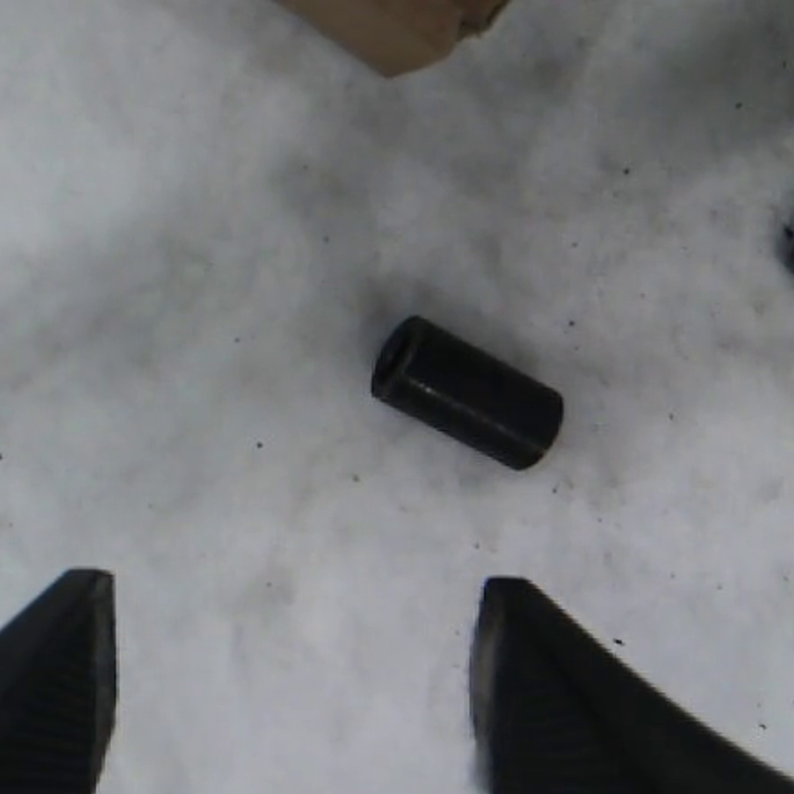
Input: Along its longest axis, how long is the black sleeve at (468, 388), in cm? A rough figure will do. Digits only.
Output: 4
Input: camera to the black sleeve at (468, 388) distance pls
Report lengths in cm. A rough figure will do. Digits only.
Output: 16
